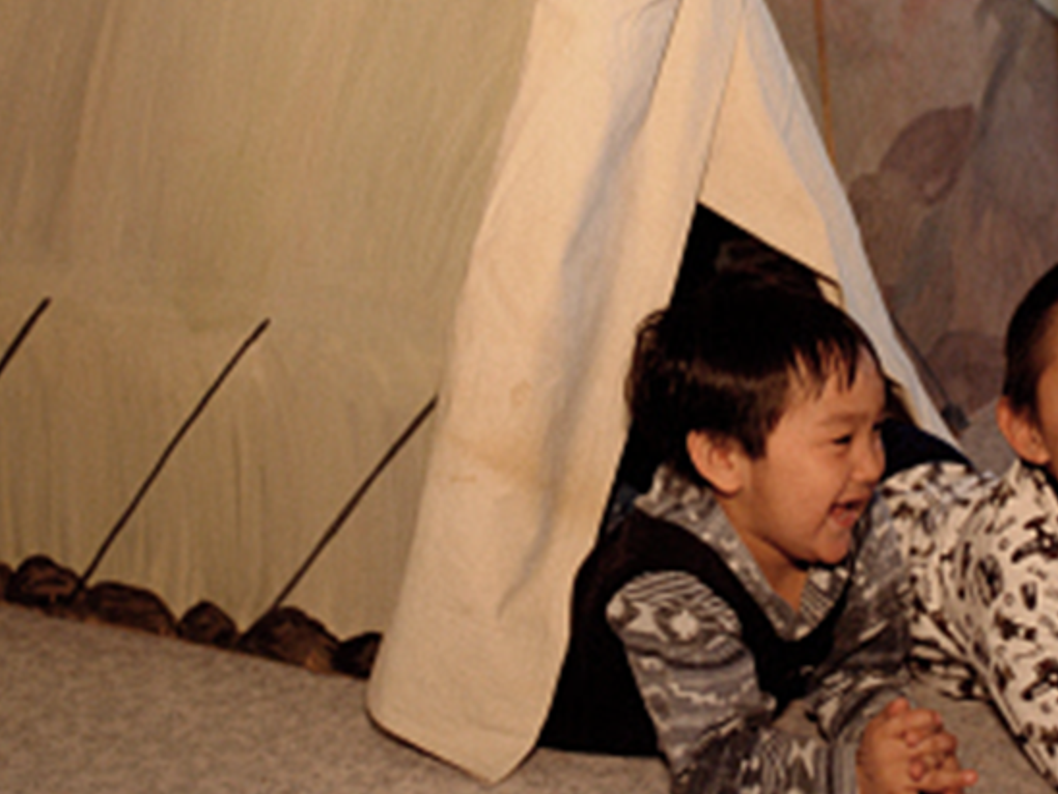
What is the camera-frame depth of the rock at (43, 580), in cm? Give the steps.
Edges: (4, 590), (81, 590)
Real span across the view ≈ 9.1 cm
Apparent span = 81 − 4 = 77 px
Focal length ≈ 1810 px
Distance = focal length × real span / apparent span = 1810 × 9.1 / 77 = 213.9 cm
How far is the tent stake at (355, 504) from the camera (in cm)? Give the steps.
Edges: (436, 395), (264, 620)
Real span across the view ≈ 29.1 cm
Apparent span = √((436 − 264)² + (620 − 395)²) = 283 px
Distance = focal length × real span / apparent span = 1810 × 29.1 / 283 = 186.1 cm
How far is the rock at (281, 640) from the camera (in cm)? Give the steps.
Edges: (236, 640), (335, 667)
Real span across the view ≈ 10.9 cm
Apparent span = √((335 − 236)² + (667 − 640)²) = 103 px
Distance = focal length × real span / apparent span = 1810 × 10.9 / 103 = 191.5 cm
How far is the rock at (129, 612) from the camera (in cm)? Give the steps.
Edges: (78, 596), (174, 619)
Real span across the view ≈ 11.3 cm
Apparent span = √((174 − 78)² + (619 − 596)²) = 99 px
Distance = focal length × real span / apparent span = 1810 × 11.3 / 99 = 206.6 cm
